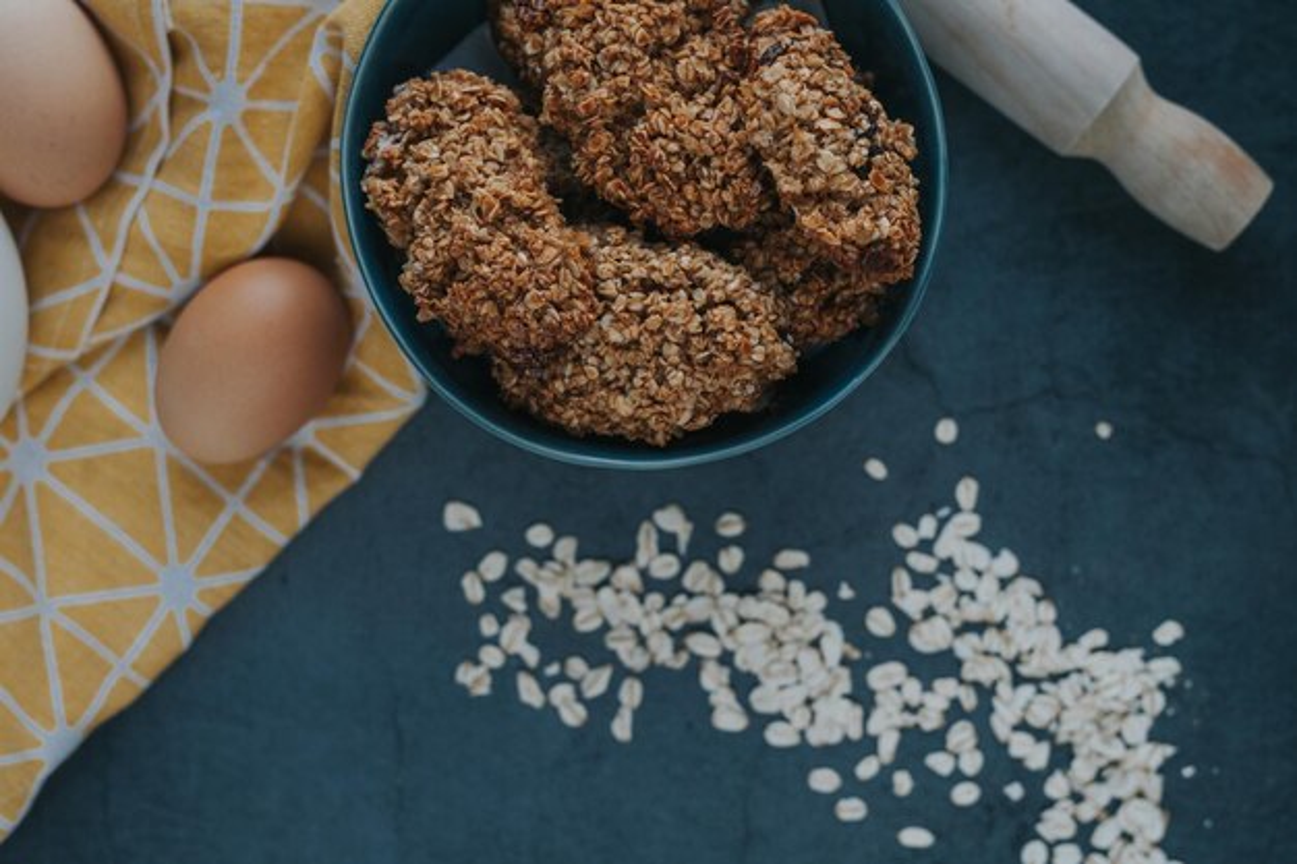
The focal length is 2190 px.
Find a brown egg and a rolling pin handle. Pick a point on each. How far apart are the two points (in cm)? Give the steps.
Brown egg: at (251, 359), depth ≈ 57.5 cm
Rolling pin handle: at (1177, 164), depth ≈ 59.2 cm
Gap in the image plane ≈ 25.3 cm
Depth gap = 59.2 - 57.5 = 1.7 cm
Straight-line distance = sqrt(gap in the image plane^2 + depth gap^2) = sqrt(25.3^2 + 1.7^2) = 25.4 cm
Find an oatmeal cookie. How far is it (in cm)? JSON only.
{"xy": [657, 347], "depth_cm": 51.6}
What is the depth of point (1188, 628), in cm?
63.5
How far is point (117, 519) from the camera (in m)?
0.622
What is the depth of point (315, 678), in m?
0.636
